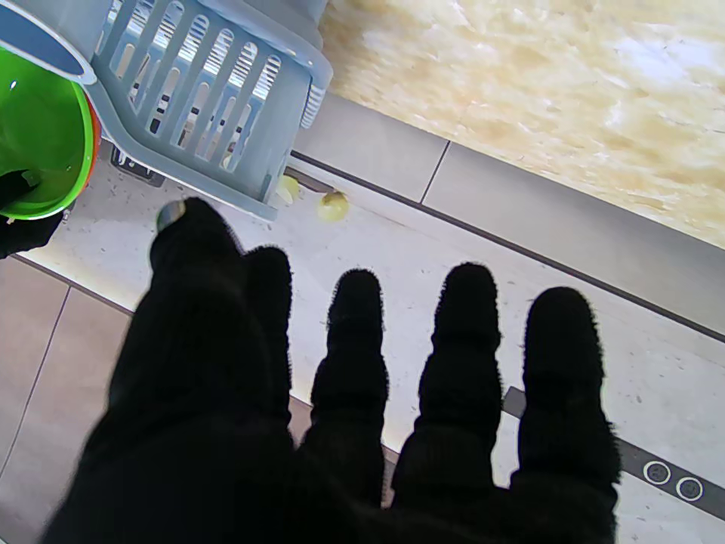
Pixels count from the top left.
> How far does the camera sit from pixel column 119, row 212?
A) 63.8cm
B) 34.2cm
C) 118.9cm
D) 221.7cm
A
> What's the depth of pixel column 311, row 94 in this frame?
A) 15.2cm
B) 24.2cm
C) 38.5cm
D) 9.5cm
C
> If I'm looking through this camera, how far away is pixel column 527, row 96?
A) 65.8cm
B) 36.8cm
B
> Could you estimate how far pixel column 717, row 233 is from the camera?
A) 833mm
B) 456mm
B
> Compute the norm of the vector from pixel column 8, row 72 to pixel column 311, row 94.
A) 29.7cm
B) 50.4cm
A
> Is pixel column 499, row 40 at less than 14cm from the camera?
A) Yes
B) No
B
